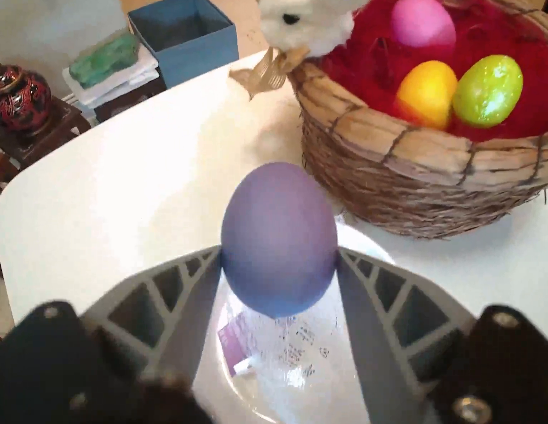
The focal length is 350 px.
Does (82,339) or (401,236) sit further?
(401,236)

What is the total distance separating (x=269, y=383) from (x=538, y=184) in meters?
0.190

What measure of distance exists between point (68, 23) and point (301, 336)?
1392mm

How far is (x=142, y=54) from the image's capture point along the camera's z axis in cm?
116.6

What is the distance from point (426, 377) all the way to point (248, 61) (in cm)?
39.6

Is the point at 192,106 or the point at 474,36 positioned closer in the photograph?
the point at 474,36

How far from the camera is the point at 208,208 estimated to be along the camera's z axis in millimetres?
302

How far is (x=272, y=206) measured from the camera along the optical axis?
0.393 feet

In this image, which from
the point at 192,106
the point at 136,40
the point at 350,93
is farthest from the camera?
the point at 136,40

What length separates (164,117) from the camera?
35.7 cm

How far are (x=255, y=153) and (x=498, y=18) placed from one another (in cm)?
24.7

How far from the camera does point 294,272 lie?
119 mm

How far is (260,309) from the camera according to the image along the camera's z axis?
0.128 m

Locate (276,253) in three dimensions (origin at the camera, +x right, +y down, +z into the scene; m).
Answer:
(0.001, 0.014, 0.117)

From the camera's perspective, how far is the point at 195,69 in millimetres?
1265

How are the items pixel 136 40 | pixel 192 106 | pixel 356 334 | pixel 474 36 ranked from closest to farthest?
pixel 356 334
pixel 474 36
pixel 192 106
pixel 136 40

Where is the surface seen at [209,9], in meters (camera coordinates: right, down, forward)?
(-0.274, -0.839, 1.336)

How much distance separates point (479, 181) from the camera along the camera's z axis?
0.178 meters

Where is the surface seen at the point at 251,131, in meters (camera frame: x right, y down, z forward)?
(-0.022, -0.080, 0.343)

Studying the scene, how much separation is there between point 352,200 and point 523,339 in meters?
0.209

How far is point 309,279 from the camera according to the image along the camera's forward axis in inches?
4.80

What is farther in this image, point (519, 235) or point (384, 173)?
point (519, 235)

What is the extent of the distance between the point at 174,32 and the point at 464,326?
65.08 inches
